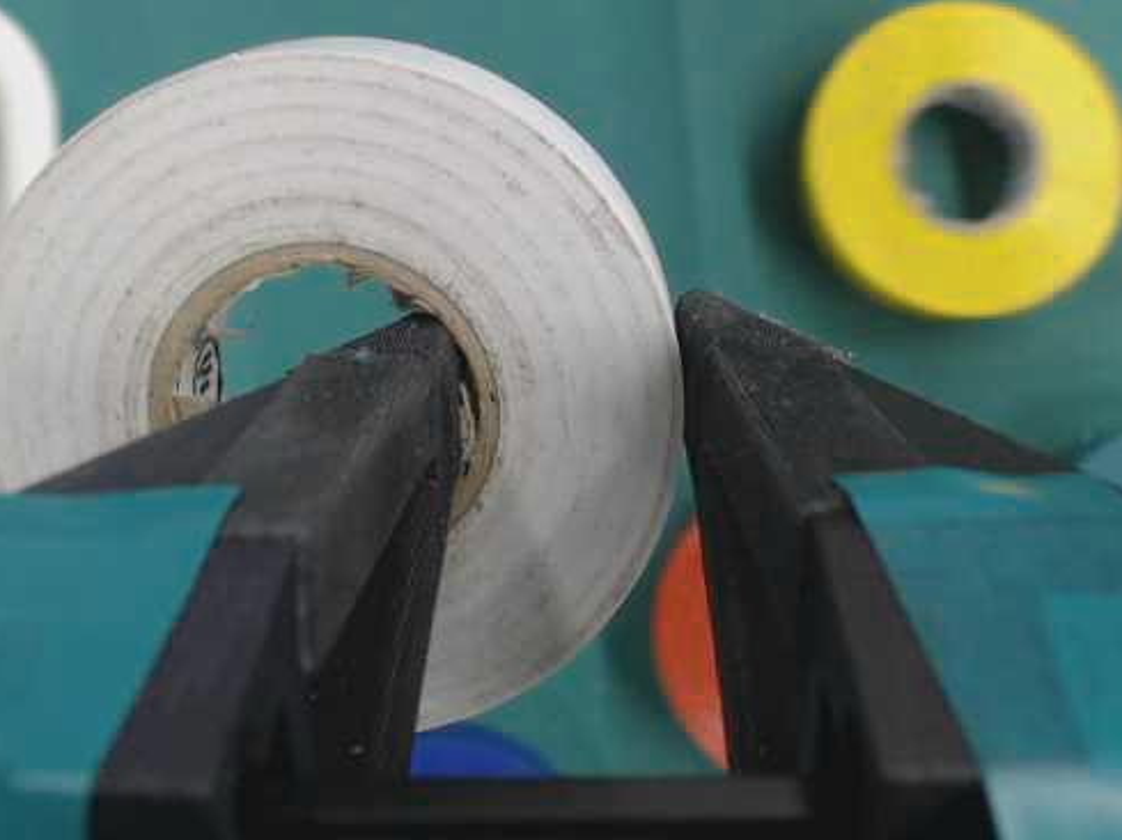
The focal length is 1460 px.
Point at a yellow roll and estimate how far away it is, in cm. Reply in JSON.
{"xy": [992, 60], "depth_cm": 34.6}
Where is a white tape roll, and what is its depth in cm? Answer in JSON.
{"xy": [388, 159], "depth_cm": 13.9}
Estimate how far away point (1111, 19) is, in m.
0.366
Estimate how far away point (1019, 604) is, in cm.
8.1
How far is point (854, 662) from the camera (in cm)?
7.8
